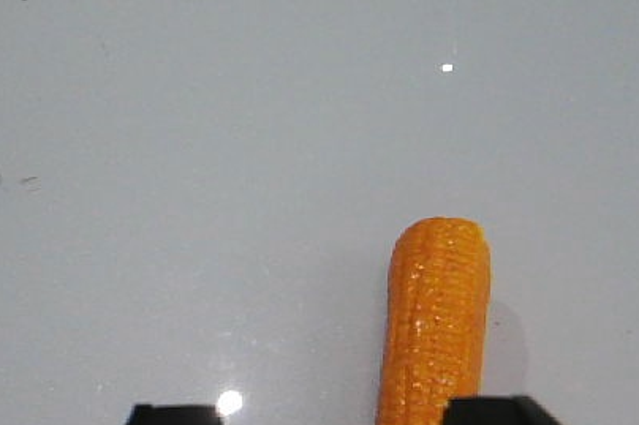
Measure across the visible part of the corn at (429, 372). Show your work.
Physical size ≈ 4.0 cm
Edge pixels: (381, 368), (482, 377)
Size in pixels = sqrt((482 - 381)^2 + (377 - 368)^2) = 101 px
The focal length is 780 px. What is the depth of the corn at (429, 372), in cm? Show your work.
Distance = focal length * physical size / size in pixels = 780 * 4.0 / 101 = 30.9 cm
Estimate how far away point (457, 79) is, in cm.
47.6
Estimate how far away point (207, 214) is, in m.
0.430
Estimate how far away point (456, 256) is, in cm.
32.9
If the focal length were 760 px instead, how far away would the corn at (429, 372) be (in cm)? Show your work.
Distance = focal length * physical size / size in pixels = 760 * 4.0 / 101 = 30.1 cm
